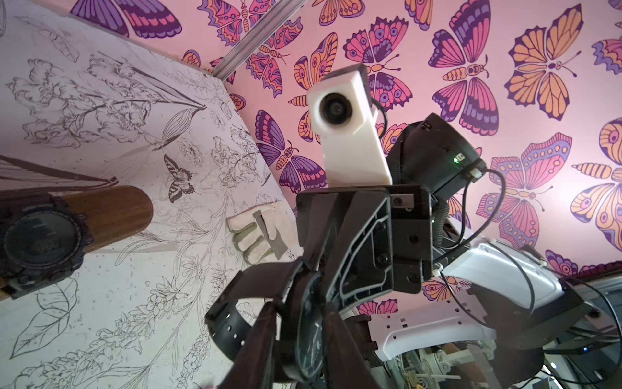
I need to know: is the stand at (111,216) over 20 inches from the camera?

no

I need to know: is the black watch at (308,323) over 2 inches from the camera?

yes

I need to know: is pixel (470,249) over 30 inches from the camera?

no

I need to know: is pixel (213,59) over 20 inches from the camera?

yes

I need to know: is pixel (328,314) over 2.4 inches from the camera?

yes

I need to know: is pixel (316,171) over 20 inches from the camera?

yes

